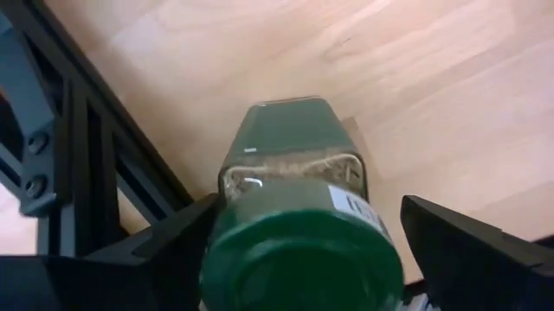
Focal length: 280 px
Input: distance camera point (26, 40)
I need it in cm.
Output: It's 11.5 centimeters away.
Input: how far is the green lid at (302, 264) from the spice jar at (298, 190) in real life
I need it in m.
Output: My estimate is 0.015 meters.
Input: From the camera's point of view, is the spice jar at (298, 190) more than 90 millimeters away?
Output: no
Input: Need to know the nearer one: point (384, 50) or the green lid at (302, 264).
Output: The green lid at (302, 264) is in front.
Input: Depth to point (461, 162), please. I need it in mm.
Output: Depth: 168 millimeters.
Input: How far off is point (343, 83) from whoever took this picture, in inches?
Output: Its depth is about 5.9 inches.
